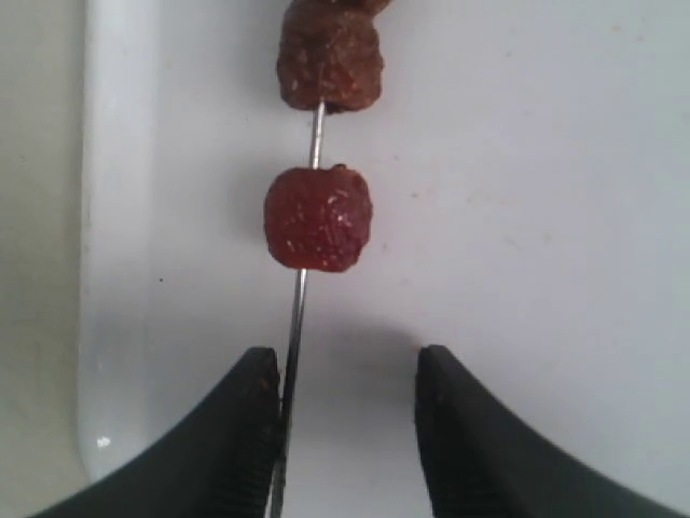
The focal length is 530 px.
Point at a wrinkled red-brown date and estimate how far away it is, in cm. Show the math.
Position in the image: (317, 209)
Opposite edges: (318, 169), (318, 269)
Span in pixels = 269 − 169 = 100 px
Physical span ≈ 2.0 cm
Distance = focal length × physical span / span in pixels = 530 × 2.0 / 100 = 10.6 cm
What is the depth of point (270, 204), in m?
0.106
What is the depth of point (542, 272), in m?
0.115
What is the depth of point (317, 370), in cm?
14.0
